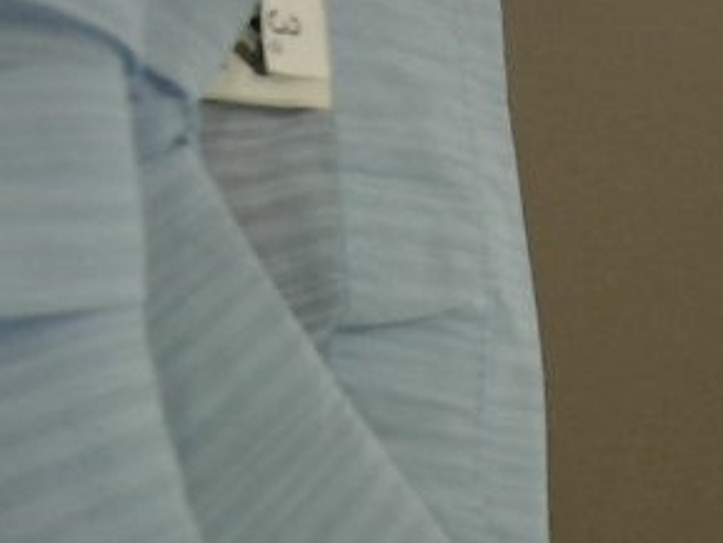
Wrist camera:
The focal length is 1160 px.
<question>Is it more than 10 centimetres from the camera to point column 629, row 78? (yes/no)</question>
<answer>yes</answer>
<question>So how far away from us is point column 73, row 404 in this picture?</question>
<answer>~15.7 centimetres</answer>
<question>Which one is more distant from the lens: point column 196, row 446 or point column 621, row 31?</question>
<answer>point column 621, row 31</answer>
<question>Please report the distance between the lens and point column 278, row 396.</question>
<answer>~17.4 centimetres</answer>
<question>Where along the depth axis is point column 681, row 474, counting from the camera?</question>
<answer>~22.3 centimetres</answer>
